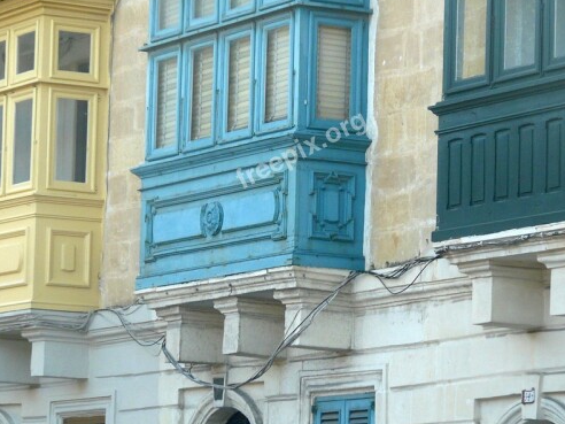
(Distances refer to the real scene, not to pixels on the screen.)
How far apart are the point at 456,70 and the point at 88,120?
574 cm

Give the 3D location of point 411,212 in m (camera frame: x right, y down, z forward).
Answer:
(1.01, 0.00, 17.17)

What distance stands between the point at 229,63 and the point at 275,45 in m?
0.59

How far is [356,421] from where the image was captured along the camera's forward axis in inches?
692

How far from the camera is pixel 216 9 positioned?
18.5 metres

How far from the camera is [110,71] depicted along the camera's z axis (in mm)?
20917

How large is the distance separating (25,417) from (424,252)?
6.15 metres

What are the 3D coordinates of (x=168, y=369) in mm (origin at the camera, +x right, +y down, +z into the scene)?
(-1028, 1415, 19729)

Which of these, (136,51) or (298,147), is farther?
(136,51)

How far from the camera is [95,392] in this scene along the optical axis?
2073cm

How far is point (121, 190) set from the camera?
2057 cm

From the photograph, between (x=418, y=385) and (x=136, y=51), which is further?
(x=136, y=51)

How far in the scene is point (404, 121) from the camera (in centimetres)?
1732

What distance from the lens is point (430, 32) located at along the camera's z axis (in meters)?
17.2

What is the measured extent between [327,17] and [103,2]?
3.79 m

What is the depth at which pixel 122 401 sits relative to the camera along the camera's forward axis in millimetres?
20352

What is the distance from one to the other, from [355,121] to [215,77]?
57.5 inches

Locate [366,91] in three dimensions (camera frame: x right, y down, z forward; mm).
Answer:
(685, -979, 17746)

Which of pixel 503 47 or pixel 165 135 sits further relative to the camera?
pixel 165 135

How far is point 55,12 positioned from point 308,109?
409 centimetres

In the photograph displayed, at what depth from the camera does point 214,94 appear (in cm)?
1841
